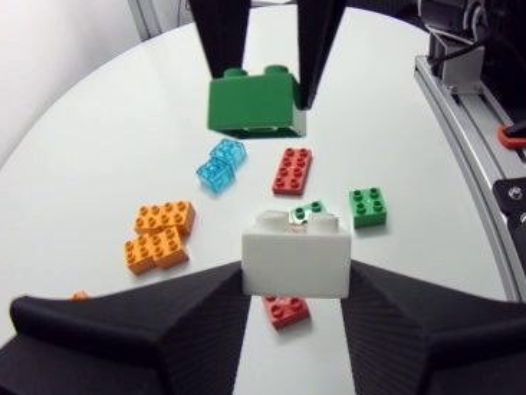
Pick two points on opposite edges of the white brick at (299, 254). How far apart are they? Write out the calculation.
Real span ≈ 3.3 cm
Endpoints: (242, 254), (351, 254)
Span in pixels = 351 − 242 = 109 px
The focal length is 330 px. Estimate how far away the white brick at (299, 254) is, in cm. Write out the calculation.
Depth = focal length × real span / span in pixels = 330 × 3.3 / 109 = 10.0 cm
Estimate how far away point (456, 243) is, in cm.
27.2
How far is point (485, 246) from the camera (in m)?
0.263
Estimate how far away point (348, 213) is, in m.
0.318
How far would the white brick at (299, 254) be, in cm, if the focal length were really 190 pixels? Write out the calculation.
Depth = focal length × real span / span in pixels = 190 × 3.3 / 109 = 5.8 cm
